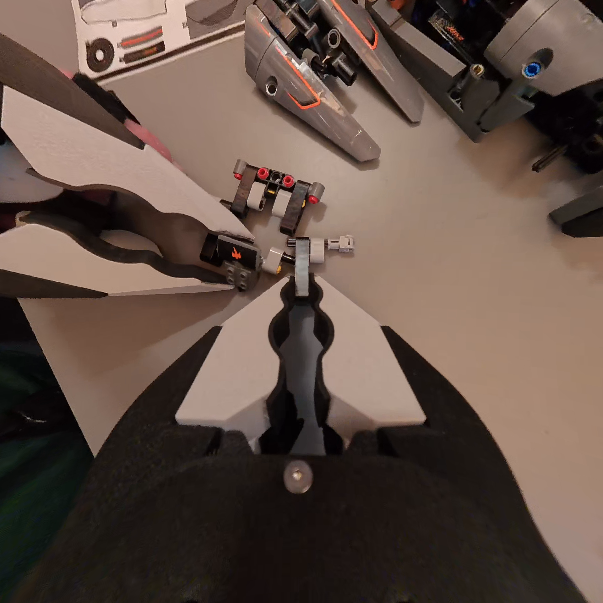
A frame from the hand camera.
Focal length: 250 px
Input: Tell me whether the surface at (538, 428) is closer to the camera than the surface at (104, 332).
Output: yes
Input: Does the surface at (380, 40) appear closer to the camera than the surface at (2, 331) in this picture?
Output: yes
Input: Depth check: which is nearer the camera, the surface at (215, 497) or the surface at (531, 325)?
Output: surface at (215, 497)
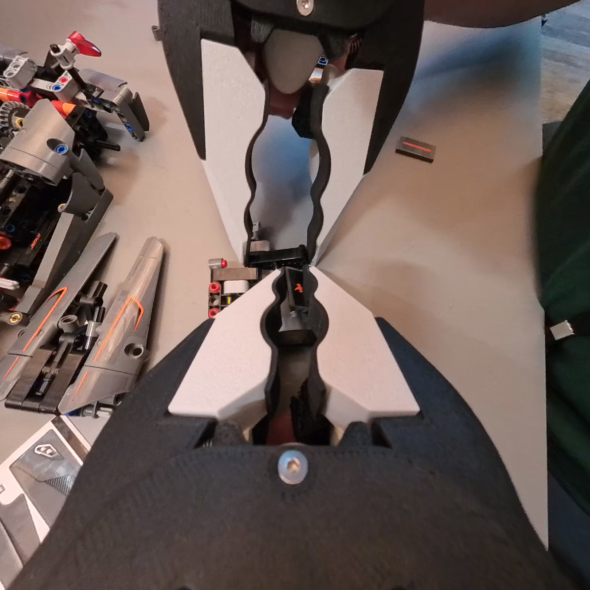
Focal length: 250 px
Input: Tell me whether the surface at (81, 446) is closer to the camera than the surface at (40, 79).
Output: yes
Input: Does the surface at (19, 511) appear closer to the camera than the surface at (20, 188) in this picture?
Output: yes
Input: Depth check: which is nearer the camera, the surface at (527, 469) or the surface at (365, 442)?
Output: surface at (365, 442)
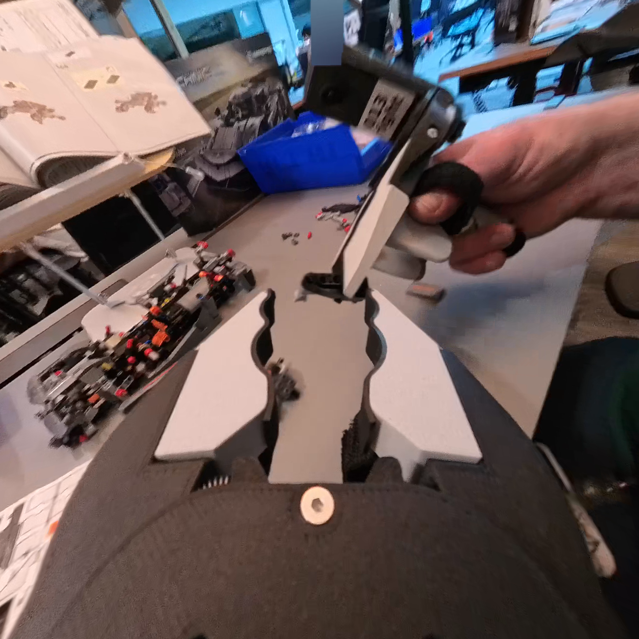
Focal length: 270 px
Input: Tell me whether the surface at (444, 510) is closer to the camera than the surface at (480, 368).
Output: yes
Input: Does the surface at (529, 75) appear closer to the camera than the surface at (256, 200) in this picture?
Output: no
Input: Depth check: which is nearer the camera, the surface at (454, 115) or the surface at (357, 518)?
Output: surface at (357, 518)
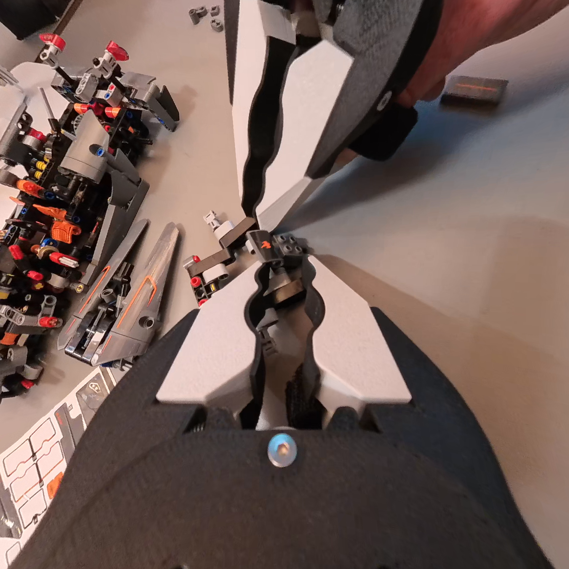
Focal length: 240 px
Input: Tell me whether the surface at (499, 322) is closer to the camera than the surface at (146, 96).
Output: yes
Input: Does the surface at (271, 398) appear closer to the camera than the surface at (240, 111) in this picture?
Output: no
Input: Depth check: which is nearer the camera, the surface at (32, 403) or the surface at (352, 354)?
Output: surface at (352, 354)
